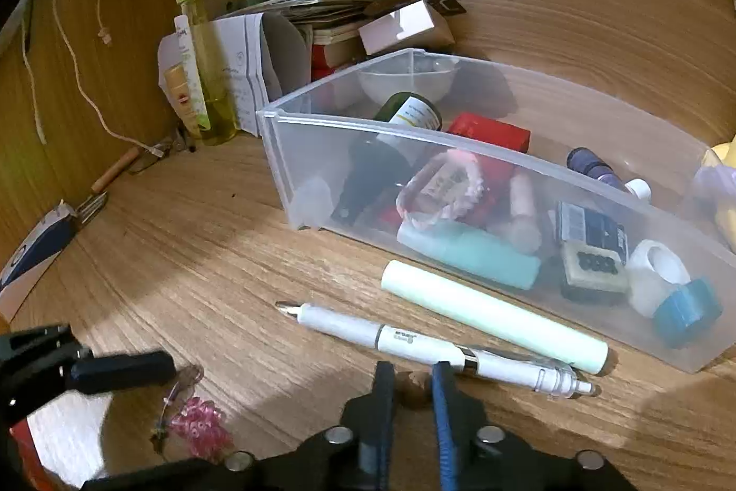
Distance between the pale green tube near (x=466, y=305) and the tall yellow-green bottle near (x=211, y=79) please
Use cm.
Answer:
32.9 centimetres
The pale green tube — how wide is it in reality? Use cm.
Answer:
1.5 centimetres
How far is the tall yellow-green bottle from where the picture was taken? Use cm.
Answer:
23.1 centimetres
